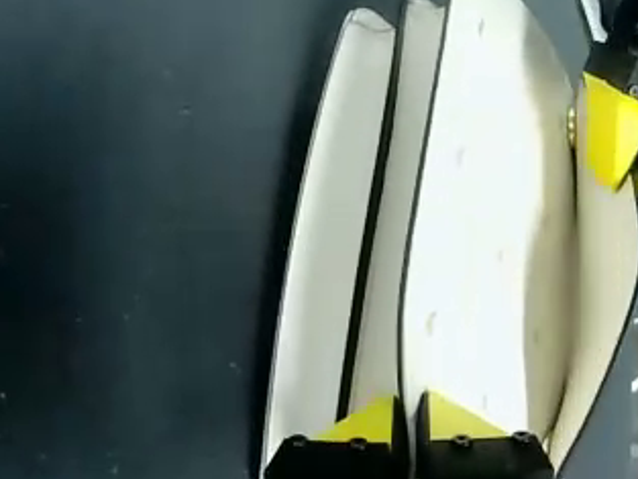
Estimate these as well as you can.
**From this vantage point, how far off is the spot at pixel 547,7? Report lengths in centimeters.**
35.8 cm

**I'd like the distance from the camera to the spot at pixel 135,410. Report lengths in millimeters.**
121 mm

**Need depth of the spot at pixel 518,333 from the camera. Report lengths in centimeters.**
13.3 cm

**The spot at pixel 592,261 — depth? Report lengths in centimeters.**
14.6 cm

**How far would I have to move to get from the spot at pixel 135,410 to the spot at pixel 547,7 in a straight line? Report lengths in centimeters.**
47.8 cm

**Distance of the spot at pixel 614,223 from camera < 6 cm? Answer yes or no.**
No

